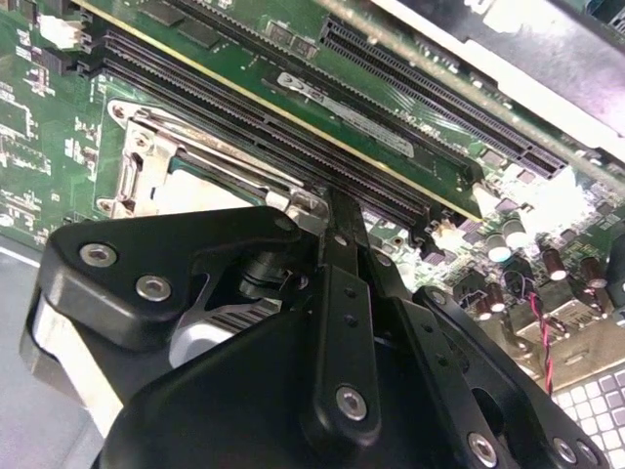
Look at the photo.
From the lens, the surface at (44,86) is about 15.2cm away.
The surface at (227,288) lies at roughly 10.6cm from the camera.
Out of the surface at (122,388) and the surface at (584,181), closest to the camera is the surface at (122,388).
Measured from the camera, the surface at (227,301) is 10.3cm away.
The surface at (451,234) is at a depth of 14.3cm.
